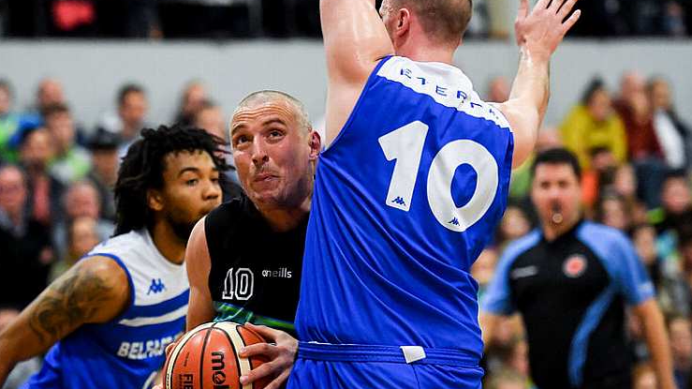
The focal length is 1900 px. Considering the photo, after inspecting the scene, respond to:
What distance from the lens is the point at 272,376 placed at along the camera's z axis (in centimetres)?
650

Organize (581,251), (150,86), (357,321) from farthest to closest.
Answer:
(150,86) → (581,251) → (357,321)

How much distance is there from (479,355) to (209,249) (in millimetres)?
1228

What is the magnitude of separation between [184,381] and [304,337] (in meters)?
0.48

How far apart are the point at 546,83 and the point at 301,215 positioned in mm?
1120

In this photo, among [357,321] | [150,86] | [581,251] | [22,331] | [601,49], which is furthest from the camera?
[601,49]

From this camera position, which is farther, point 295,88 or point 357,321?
point 295,88

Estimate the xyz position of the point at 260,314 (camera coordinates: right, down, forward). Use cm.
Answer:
(-31, 44, 700)

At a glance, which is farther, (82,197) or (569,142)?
(569,142)

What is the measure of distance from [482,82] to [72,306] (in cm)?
1328

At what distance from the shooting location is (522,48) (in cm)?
762

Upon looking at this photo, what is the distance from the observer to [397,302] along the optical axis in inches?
244

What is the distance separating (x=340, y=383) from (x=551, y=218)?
6475mm

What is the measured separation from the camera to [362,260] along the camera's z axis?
615cm

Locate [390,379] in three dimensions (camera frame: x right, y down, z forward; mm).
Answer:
(141, 592, 6093)

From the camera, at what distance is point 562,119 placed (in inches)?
864

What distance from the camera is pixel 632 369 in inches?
483

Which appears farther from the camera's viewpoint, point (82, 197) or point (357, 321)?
point (82, 197)

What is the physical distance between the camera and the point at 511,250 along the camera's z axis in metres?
12.8

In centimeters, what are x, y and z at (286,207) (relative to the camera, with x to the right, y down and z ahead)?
(-22, 5, 701)

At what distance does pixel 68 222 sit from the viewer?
47.2 ft

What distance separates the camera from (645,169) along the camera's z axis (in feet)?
65.0

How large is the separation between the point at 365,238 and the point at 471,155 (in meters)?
0.52
